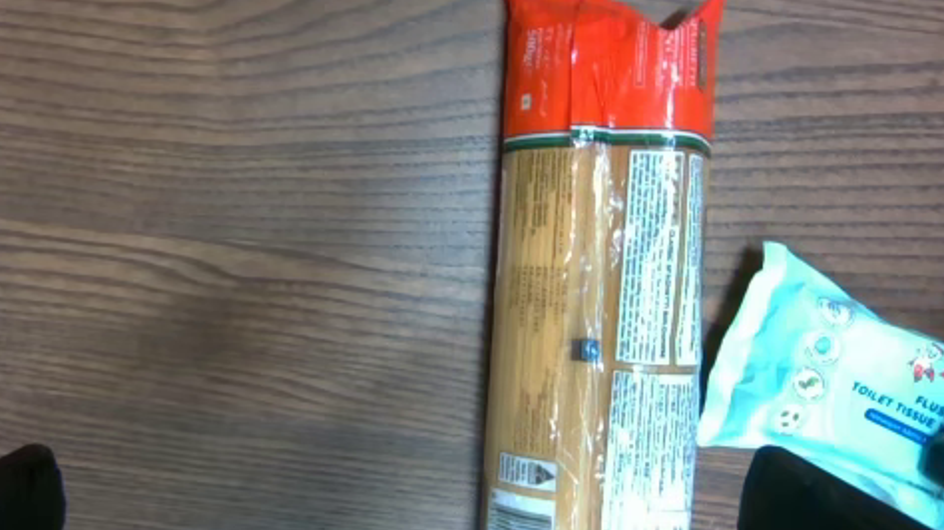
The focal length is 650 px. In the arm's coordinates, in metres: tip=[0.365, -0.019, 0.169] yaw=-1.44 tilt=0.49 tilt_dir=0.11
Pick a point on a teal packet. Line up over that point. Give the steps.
Teal packet: pixel (841, 389)
Spot straight below the gripper: (385, 347)
Gap right in the picture: about 0.179 m
Gap up in the picture: about -0.013 m
Picture right, in the arm's axes = (cos(yaw), sin(yaw)) = (cos(-1.44), sin(-1.44)) = (0.130, -0.991)
Picture up, in the arm's axes = (-sin(yaw), cos(yaw)) = (0.991, 0.130)
Move = gap right * picture right + gap up * picture up = 0.179 * (0.130, -0.991) + (-0.013) * (0.991, 0.130) = (0.010, -0.179) m
Target = tip + move = (0.365, -0.019) + (0.010, -0.179) = (0.375, -0.198) m
Distance to move = sqrt(0.010^2 + (-0.179)^2) = 0.179 m
Lined up to begin with (within 0.02 m)? 0.179 >= 0.02, so no
